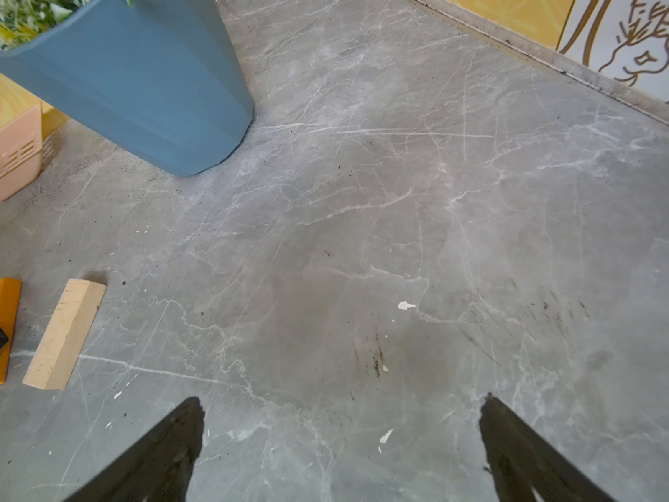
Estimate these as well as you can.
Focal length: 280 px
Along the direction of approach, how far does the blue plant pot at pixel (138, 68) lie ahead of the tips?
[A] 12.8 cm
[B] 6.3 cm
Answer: [A] 12.8 cm
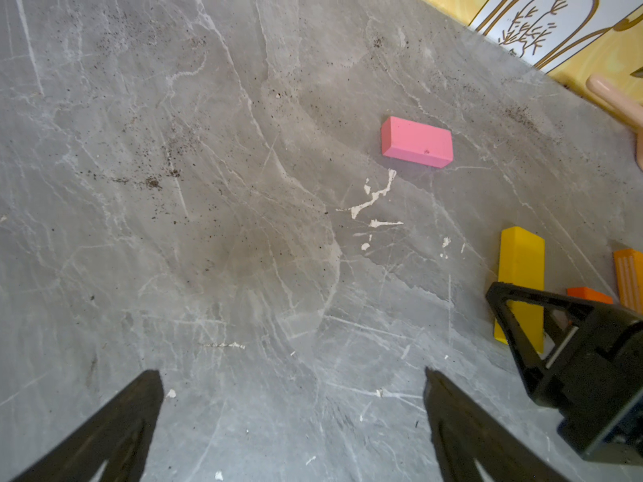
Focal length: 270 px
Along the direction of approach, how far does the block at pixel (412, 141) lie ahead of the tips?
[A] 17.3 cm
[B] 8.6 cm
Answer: [A] 17.3 cm
